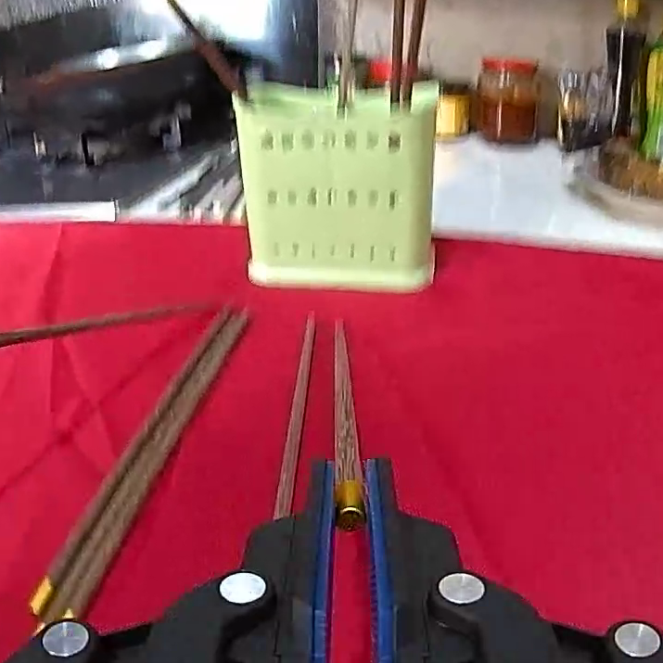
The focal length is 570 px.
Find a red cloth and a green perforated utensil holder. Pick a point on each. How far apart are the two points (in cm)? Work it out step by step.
Red cloth: pixel (662, 444), depth ~ 26.9 cm
Green perforated utensil holder: pixel (337, 193), depth ~ 38.8 cm
Gap in the image plane ~ 23.5 cm
Depth gap = 38.8 - 26.9 = 11.9 cm
Total distance = sqrt(gap in the image plane**2 + depth gap**2) = sqrt(23.5**2 + 11.9**2) = 26.3 cm
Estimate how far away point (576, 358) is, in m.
0.337
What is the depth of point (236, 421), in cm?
30.0
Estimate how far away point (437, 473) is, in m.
0.265
